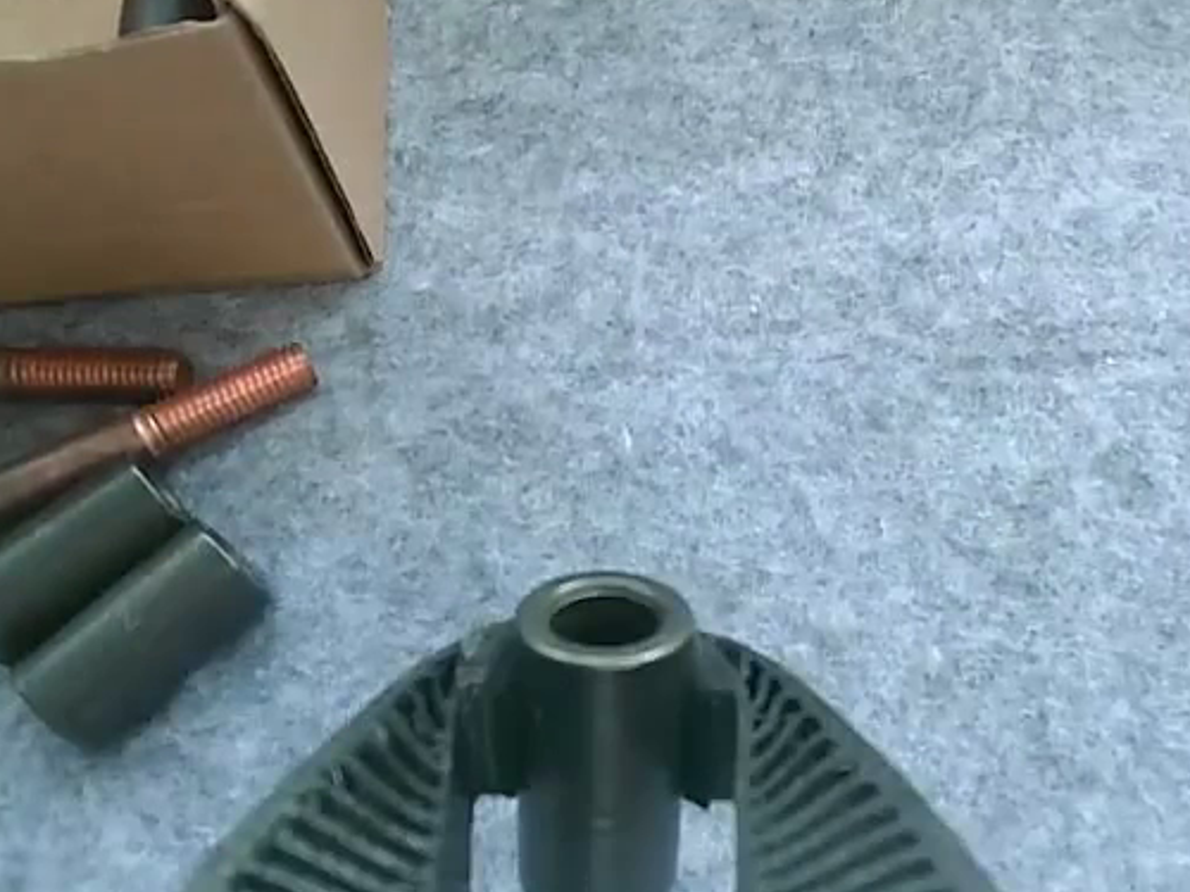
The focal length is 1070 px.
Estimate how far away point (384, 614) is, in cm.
18.2
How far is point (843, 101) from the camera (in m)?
0.219
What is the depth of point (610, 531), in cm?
18.8
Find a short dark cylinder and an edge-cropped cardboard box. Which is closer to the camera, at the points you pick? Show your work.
Short dark cylinder: at (603, 776), depth ≈ 11.1 cm
Edge-cropped cardboard box: at (205, 153), depth ≈ 16.3 cm
Depths: 11.1 < 16.3
Closer: short dark cylinder
